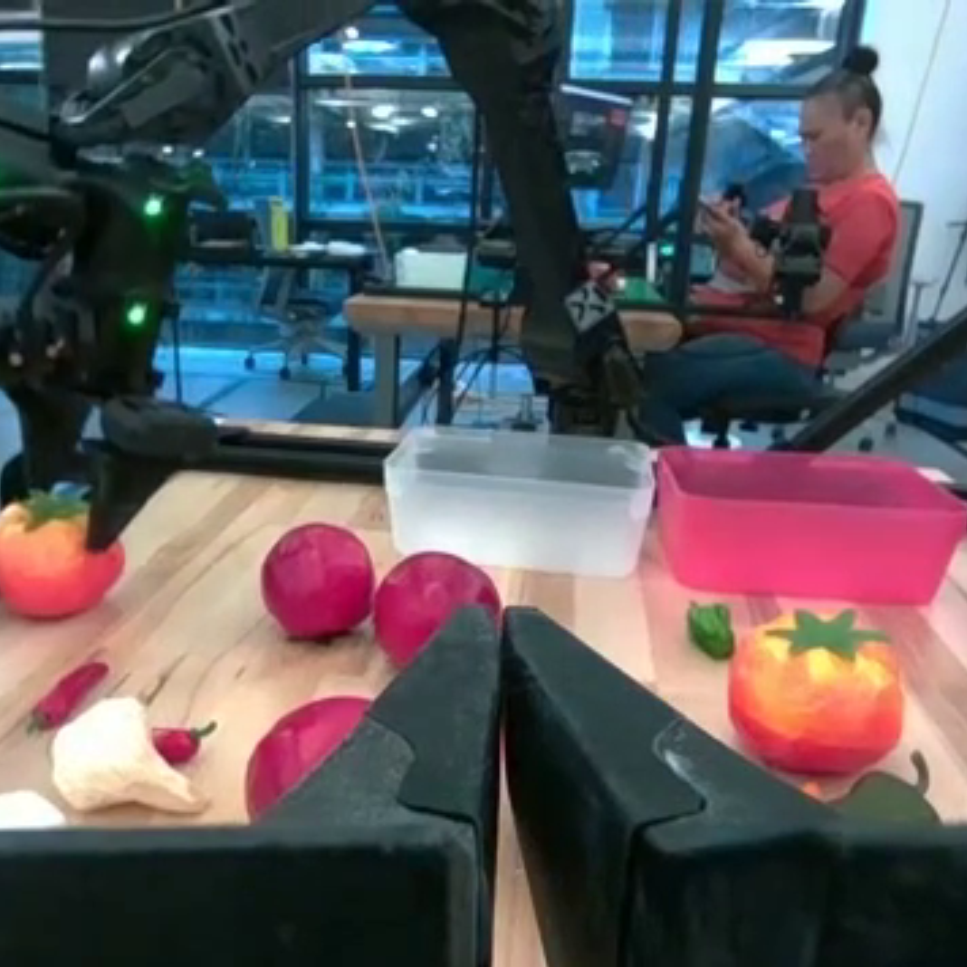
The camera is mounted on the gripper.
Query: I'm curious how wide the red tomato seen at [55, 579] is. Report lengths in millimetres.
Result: Around 65 mm.
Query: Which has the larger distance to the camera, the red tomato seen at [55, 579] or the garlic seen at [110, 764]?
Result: The red tomato.
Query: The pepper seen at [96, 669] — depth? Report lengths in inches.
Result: Around 17.9 in.
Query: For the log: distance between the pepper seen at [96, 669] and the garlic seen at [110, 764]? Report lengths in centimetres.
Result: Around 11.3 cm.
